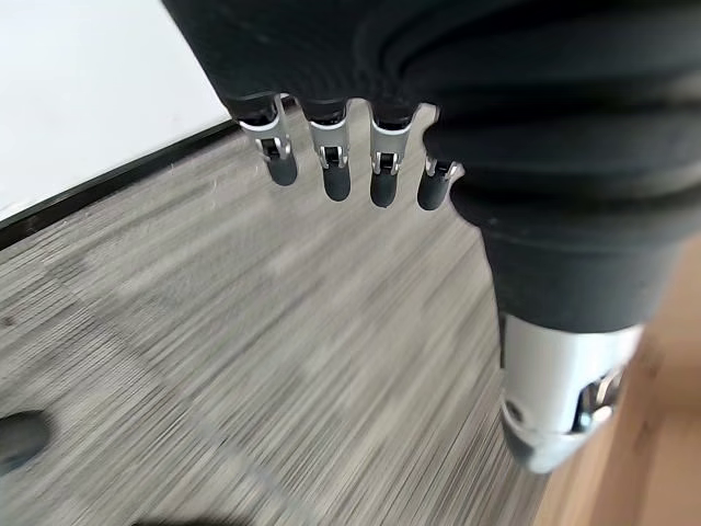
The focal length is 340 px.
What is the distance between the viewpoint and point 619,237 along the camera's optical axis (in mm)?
49

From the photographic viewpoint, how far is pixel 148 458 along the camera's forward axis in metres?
0.48

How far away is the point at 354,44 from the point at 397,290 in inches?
26.81

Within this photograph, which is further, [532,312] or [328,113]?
[328,113]

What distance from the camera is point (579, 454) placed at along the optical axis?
87.5 centimetres

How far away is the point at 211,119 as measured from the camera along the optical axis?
22.26 inches

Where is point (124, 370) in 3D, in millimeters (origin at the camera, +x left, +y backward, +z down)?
(328, -483, 124)

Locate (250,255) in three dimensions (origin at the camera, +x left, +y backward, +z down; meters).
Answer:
(0.187, -0.595, -0.047)

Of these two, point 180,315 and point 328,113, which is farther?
point 180,315

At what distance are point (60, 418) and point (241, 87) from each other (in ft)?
1.79

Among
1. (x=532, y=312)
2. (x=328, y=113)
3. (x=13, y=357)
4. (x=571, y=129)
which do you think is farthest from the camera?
(x=13, y=357)

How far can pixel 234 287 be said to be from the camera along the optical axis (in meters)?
0.57

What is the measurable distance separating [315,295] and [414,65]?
57.2cm

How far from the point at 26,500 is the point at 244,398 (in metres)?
0.28

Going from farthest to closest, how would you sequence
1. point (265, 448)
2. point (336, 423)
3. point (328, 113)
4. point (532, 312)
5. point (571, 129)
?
point (336, 423)
point (265, 448)
point (328, 113)
point (532, 312)
point (571, 129)

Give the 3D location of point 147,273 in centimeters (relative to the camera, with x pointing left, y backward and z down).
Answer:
(31.5, -51.4, -1.4)

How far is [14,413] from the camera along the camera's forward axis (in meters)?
0.42

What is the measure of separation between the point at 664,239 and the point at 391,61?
7.5 centimetres

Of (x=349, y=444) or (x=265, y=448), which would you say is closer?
(x=265, y=448)

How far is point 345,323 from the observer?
668mm

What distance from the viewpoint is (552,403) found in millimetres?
78

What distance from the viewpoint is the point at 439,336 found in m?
0.79

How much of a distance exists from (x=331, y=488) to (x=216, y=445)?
21.7 centimetres
